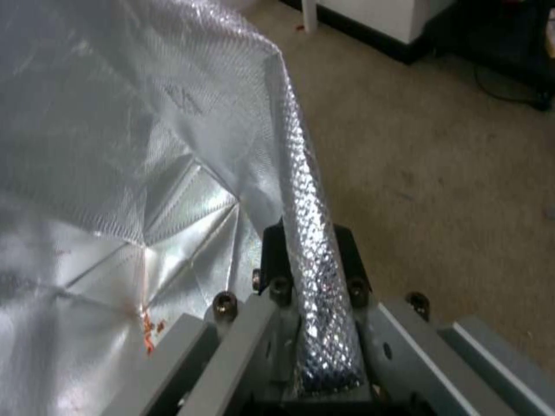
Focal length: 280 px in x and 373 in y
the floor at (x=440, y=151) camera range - 72.4 centimetres.
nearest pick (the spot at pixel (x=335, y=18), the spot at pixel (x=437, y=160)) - The spot at pixel (x=437, y=160).
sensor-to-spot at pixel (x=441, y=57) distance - 92.4 centimetres.
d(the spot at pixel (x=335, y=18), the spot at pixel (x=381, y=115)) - 48.1 centimetres.
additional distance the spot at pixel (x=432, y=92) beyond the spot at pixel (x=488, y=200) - 21.8 centimetres.
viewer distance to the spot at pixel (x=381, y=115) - 83.0 centimetres.
